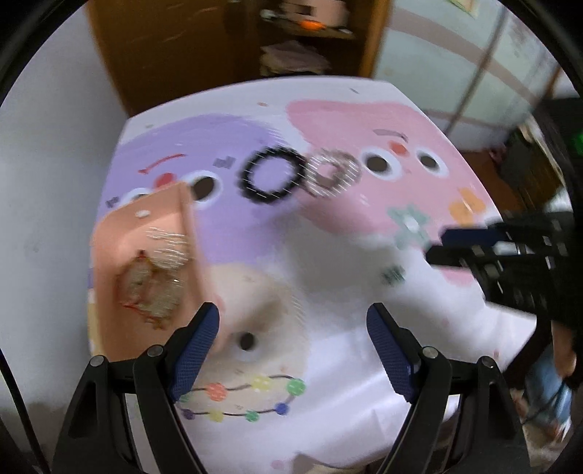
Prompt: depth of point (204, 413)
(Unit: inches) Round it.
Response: Approx. 6 in

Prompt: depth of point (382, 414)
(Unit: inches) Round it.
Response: Approx. 6 in

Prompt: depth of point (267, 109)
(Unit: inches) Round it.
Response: Approx. 13 in

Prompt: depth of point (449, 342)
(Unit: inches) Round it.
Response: Approx. 7 in

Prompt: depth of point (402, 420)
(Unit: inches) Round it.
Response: Approx. 6 in

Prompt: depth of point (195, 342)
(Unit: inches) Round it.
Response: Approx. 3 in

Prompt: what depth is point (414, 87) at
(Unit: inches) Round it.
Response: Approx. 30 in

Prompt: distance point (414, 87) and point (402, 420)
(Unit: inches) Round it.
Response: Approx. 48 in

